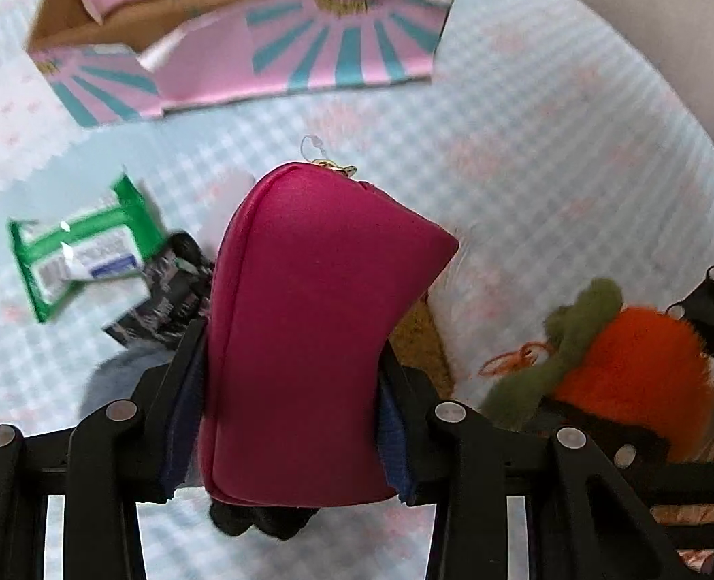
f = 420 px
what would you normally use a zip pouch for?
it's for keeping small personal things together, like makeup, pens or glasses.

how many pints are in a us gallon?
eight pints

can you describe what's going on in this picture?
a black gripper is holding a magenta pouch above a pale checked cloth with a faded pink floral pattern. around it there's a green and white packet, a crinkled black wrapper and a fuzzy orange and green item, with a pink and teal striped cardboard box at the top. some other things are partly hidden behind the pouch.

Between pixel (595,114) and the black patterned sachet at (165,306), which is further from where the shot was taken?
Pixel (595,114)

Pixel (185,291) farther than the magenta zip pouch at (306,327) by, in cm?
12.0 cm

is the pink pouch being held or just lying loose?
it's being held between the gripper's two jaws.

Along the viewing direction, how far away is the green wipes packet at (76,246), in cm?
22.7 cm

